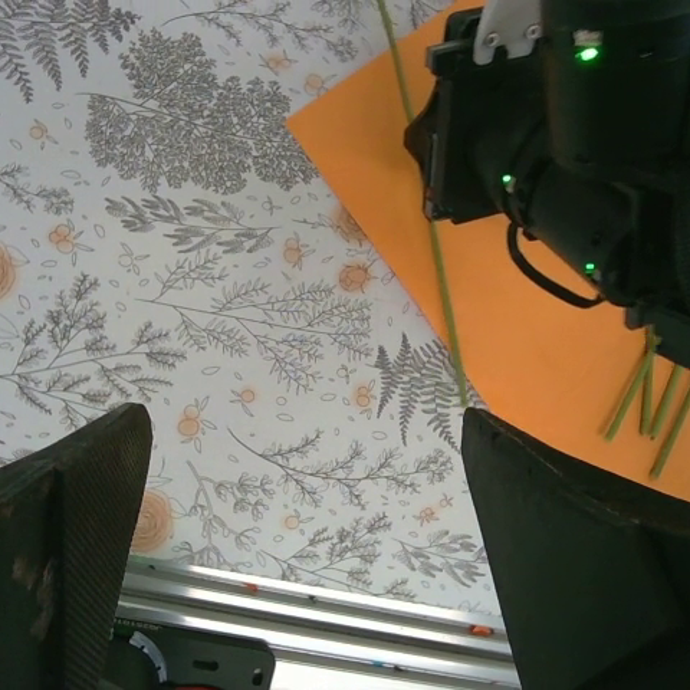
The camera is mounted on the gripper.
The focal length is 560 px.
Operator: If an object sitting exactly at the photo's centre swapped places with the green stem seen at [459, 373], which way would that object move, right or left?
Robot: right
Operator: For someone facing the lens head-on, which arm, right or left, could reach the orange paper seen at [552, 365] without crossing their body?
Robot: left
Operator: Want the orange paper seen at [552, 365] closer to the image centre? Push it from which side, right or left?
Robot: right
